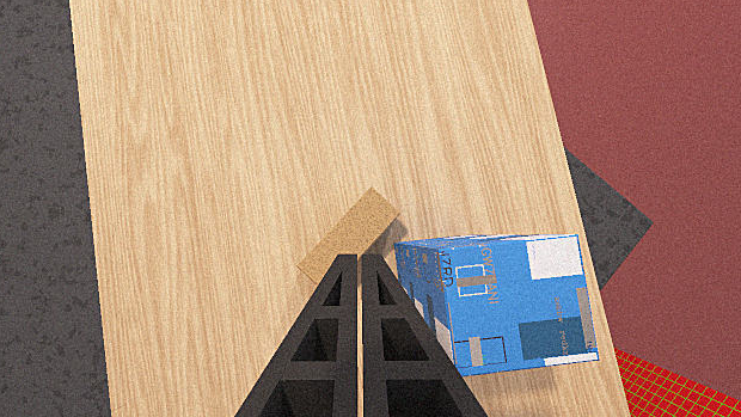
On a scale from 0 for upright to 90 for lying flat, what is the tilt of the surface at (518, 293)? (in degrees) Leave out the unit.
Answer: 90
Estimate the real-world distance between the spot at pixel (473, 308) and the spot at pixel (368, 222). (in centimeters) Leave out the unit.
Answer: 12.7
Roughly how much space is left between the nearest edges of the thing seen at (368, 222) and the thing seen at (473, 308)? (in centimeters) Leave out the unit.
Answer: 1.3
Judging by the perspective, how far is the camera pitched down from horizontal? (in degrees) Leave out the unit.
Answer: 85
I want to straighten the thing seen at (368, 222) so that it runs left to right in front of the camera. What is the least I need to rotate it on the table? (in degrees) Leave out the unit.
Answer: 47
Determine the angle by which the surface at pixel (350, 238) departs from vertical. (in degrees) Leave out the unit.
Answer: 90
